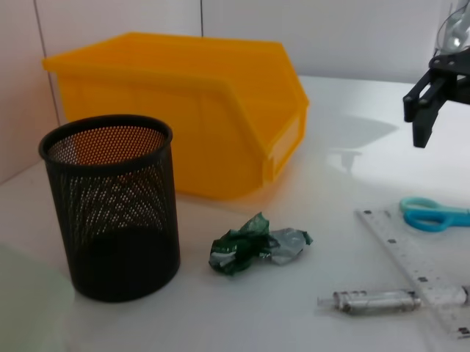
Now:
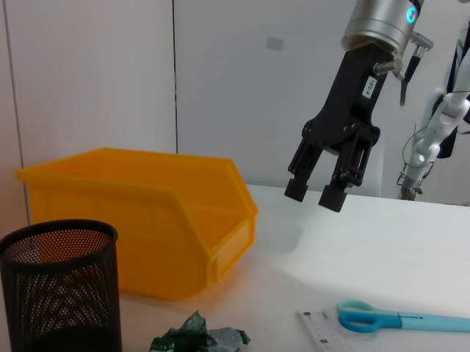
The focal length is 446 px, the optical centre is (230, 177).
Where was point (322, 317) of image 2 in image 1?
[385, 215]
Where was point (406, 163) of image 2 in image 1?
[437, 49]
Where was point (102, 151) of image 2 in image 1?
[130, 36]
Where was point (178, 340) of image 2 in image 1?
[238, 242]
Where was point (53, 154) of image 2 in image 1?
[76, 41]
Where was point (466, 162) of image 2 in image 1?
out of view
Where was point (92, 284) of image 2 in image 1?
[151, 187]
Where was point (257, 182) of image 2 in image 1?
hidden
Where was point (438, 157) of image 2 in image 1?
out of view
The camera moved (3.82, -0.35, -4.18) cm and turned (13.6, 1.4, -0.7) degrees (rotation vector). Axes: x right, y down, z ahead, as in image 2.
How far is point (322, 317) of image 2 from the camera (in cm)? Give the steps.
In image 1: (385, 215)
Lens distortion: small
With the camera's turn undone = (385, 215) rotated by (-13.6, -1.4, 0.7) degrees = (379, 327)
Disparity in x = 379 - 322 = 57 px
Pixels from centre = 379 - 230 = 149 px
Depth = (focal length · move right - pixels from centre · move ahead) / disparity = (446 · 3.82 - 149 · (-4.18)) / 57 = (1703.72 - (-622.82)) / 57 = 2326.54 / 57 = 40.8 cm
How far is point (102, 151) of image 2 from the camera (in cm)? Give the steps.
In image 1: (130, 36)
Lens distortion: small
With the camera's turn undone = (130, 36) rotated by (-13.6, -1.4, 0.7) degrees = (124, 145)
Disparity in x = 124 - 102 = 22 px
Pixels from centre = 124 - 230 = -106 px
Depth = (focal length · move right - pixels from centre · move ahead) / disparity = (446 · 3.82 - (-106) · (-4.18)) / 22 = (1703.72 - 443.08) / 22 = 1260.64 / 22 = 57.3 cm
